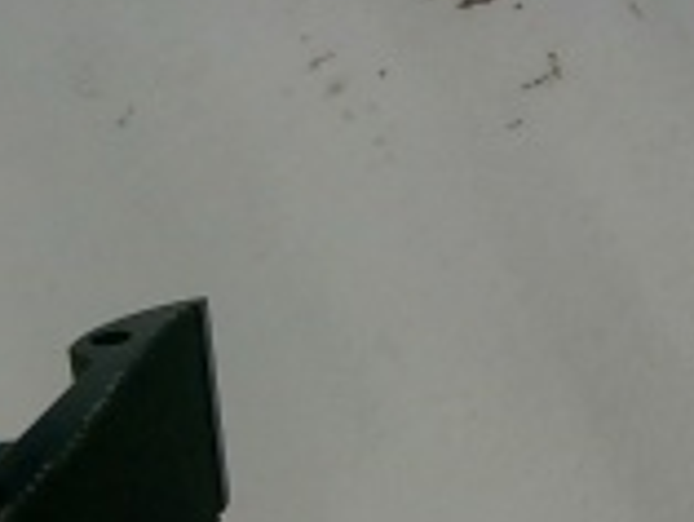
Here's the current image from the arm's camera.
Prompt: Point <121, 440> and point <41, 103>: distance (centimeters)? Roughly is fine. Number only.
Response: 26

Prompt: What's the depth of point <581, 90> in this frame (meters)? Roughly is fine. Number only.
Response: 0.28

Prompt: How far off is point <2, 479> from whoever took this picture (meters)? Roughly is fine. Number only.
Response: 0.07

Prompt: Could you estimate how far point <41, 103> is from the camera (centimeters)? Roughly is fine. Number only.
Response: 32

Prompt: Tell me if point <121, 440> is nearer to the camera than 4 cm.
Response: no

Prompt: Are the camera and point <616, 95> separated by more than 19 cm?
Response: yes

